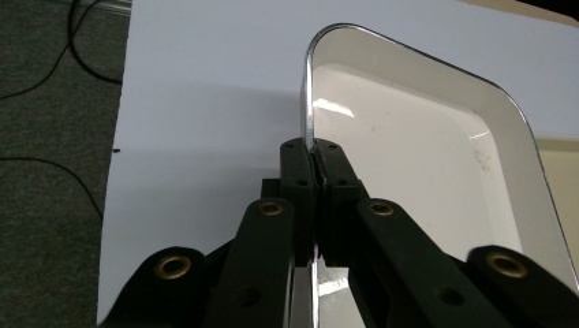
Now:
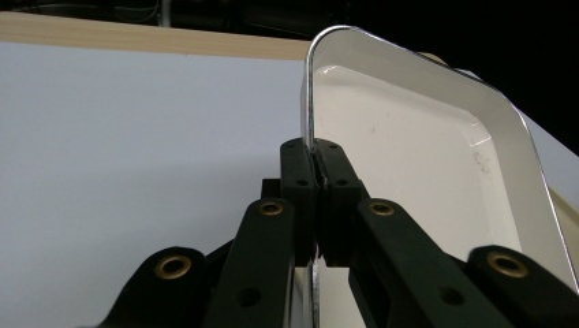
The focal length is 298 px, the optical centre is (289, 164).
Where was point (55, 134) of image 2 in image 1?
[247, 26]
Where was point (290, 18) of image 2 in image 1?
out of view
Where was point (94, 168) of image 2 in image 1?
[286, 68]
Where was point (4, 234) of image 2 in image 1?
[226, 112]
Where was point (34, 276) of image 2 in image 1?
[258, 156]
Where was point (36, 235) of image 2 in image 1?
[251, 119]
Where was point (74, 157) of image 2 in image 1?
[267, 53]
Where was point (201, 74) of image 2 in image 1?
out of view
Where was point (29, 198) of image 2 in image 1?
[238, 84]
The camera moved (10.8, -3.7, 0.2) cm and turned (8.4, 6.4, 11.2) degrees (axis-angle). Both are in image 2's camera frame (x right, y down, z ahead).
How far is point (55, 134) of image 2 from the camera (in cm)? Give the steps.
Match in image 1: (247, 26)
Lens distortion: small
Corrected for the turn = (247, 26) rotated by (-8.4, -6.4, -11.2) degrees = (194, 86)
Shift in x = 194 - 55 = 139 px
Pixels from centre = 194 - 289 = -95 px
Depth = (focal length · move right - pixels from centre · move ahead) / shift = (298 · 10.8 - (-95) · 0.2) / 139 = (3218.4 - (-19)) / 139 = 3237.4 / 139 = 23.3 cm
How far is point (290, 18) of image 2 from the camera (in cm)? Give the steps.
Match in image 1: out of view, so can't triangulate
Estimated depth ≈ 109.0 cm
